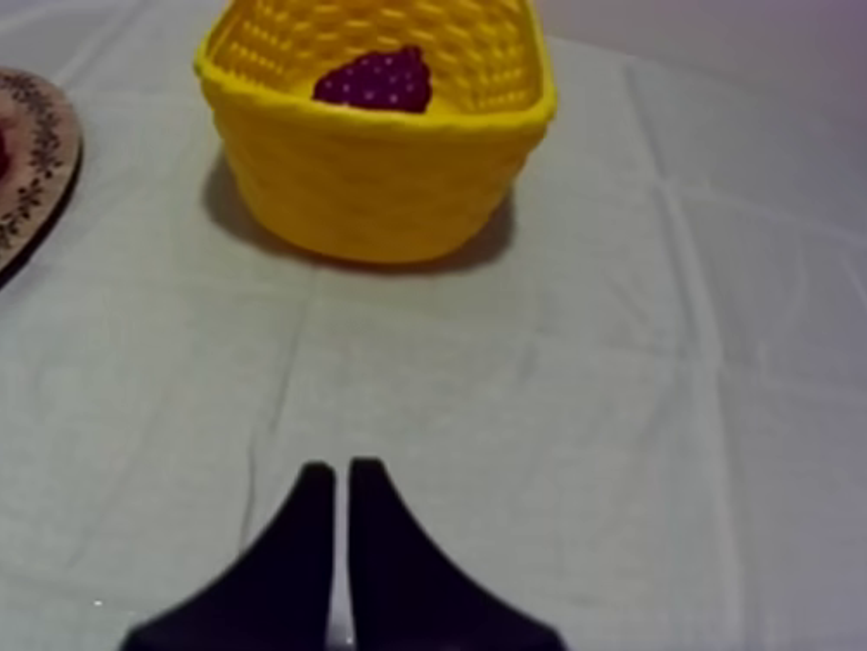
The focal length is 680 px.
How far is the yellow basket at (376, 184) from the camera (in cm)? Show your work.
Real span ≈ 15.5 cm
Opposite edges: (220, 131), (544, 131)
Span in the image = 544 − 220 = 324 px
Distance = focal length × real span ÷ span in the image = 680 × 15.5 ÷ 324 = 32.5 cm
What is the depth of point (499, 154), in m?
0.30
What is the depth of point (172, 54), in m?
0.49
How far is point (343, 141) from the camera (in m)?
0.29
